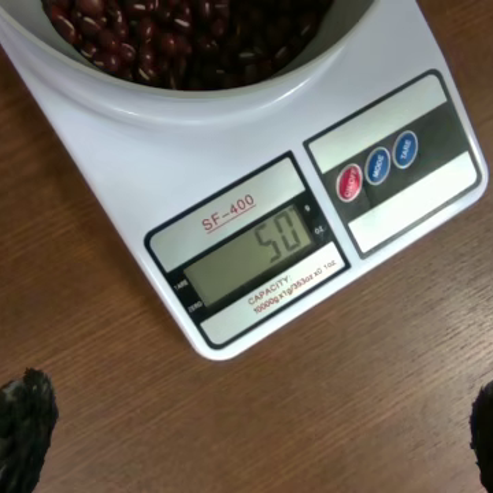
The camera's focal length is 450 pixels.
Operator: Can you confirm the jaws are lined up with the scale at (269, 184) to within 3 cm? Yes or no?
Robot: Yes
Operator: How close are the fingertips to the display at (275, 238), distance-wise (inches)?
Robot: 3.7 in
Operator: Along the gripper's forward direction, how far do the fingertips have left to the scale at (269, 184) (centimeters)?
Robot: 9.9 cm
